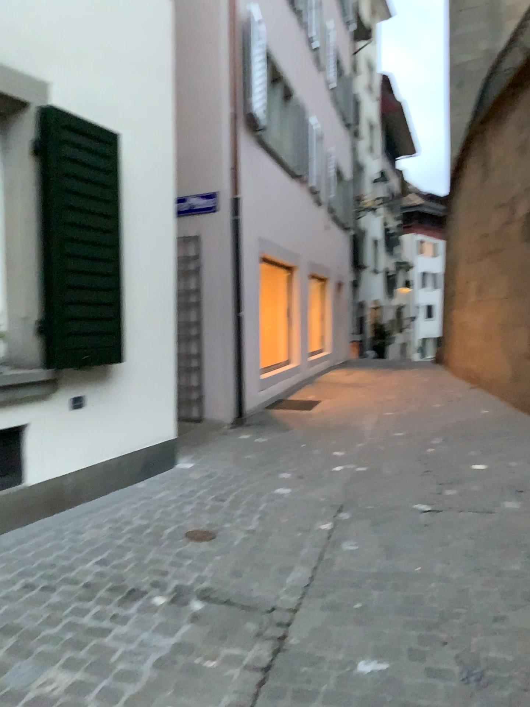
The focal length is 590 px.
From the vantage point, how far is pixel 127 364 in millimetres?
4332

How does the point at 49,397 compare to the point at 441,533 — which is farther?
the point at 49,397

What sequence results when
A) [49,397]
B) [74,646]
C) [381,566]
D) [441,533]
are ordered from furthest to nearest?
[49,397] > [441,533] > [381,566] > [74,646]

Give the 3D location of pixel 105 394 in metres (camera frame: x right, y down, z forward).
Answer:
(-1.12, 0.34, 4.12)

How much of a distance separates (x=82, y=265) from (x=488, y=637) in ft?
9.83

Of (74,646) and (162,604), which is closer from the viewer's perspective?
(74,646)

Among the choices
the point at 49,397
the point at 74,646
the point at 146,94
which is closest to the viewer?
the point at 74,646

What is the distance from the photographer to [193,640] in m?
2.33

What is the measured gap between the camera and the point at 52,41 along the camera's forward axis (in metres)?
3.58

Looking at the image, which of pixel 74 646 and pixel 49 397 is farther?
pixel 49 397

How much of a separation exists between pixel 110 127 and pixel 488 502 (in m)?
3.60

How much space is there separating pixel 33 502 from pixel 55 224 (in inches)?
65.8

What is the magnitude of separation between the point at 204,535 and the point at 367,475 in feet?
5.50

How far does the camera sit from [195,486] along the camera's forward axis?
428 cm

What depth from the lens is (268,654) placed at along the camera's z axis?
2.25 meters

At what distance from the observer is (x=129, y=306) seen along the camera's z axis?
4336 mm

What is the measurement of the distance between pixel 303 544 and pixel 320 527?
0.87ft

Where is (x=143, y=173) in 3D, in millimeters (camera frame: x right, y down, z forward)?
(-915, -1306, 4461)

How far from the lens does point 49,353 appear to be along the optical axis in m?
3.50

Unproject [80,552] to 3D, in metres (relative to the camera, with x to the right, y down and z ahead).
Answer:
(-0.96, 1.08, 3.08)

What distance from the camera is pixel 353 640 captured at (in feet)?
7.64

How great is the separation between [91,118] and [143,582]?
2.93 m

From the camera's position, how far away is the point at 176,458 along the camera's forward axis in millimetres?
4949
